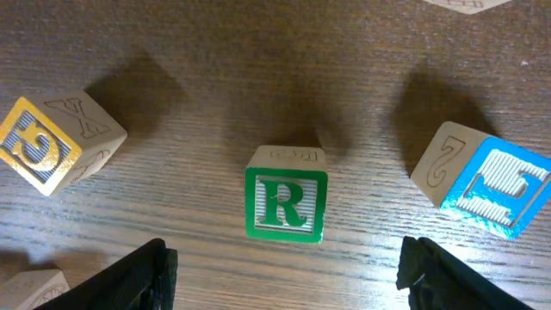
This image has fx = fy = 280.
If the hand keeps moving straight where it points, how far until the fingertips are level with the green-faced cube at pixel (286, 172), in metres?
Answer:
0.018 m
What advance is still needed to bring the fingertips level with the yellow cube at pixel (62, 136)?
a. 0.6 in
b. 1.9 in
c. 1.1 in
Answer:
c. 1.1 in
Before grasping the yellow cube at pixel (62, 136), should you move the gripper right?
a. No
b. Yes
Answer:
a. No
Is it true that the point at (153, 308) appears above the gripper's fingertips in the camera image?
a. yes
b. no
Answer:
b. no
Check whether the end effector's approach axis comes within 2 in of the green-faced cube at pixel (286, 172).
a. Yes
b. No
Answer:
a. Yes
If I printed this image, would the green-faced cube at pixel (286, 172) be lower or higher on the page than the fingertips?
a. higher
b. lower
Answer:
a. higher
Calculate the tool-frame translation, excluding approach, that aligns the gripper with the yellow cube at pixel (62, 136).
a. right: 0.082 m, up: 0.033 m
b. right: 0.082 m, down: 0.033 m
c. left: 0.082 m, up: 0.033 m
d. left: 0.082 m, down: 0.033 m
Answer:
c. left: 0.082 m, up: 0.033 m
